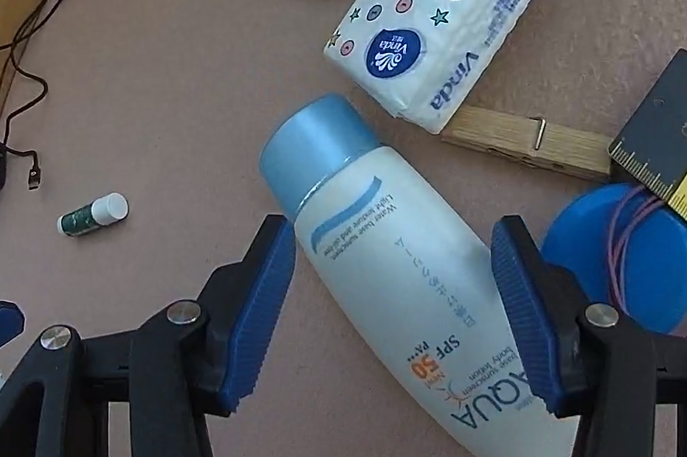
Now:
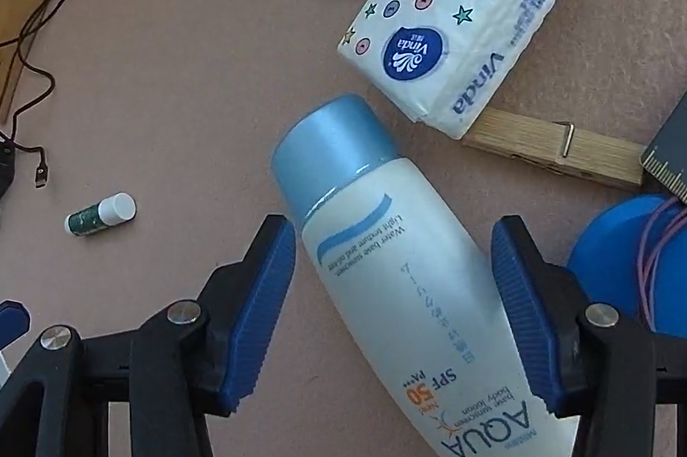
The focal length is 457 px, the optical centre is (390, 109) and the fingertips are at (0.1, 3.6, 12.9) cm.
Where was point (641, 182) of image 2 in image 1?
[610, 172]
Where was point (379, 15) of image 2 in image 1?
[363, 19]
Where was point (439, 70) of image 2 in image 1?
[417, 68]
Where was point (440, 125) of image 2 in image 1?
[419, 120]
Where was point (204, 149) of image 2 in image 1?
[196, 150]
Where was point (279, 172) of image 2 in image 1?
[267, 169]
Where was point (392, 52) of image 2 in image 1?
[375, 52]
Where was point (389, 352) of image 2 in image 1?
[388, 328]
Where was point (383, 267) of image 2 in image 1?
[377, 244]
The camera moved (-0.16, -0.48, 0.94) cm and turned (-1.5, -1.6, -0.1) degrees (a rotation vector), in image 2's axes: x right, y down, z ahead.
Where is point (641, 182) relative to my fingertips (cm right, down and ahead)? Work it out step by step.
Match in image 1: (610, 172)
Lens distortion: too large to triangulate
Depth by eye ≈ 11.1 cm
Right of the camera ≈ 6.9 cm
Down from the camera ≈ 2.0 cm
Offset = (right, down, depth) - fingertips = (6.9, 2.0, 11.1) - (0.1, 3.6, 12.9) = (6.8, -1.6, -1.8) cm
If I closed now, would that point be between the fingertips? no
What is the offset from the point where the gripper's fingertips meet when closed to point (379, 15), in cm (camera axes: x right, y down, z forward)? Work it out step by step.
Match in image 1: (363, 19)
Lens distortion: small
With the camera's turn undone = (363, 19) rotated by (1.5, 1.6, 0.1) degrees = (376, 7)
Disparity in y = 7 - 15 = -8 px, too small to triangulate
Depth by eye ≈ 14.3 cm
Right of the camera = (x - centre x) · depth / focal length = (379 - 390) · 14.3 / 457 = -0.3 cm
Down from the camera = (y - centre y) · depth / focal length = (15 - 109) · 14.3 / 457 = -2.9 cm
Offset = (right, down, depth) - fingertips = (-0.3, -2.9, 14.3) - (0.1, 3.6, 12.9) = (-0.4, -6.5, 1.4) cm
If I closed now, would that point be between the fingertips? no
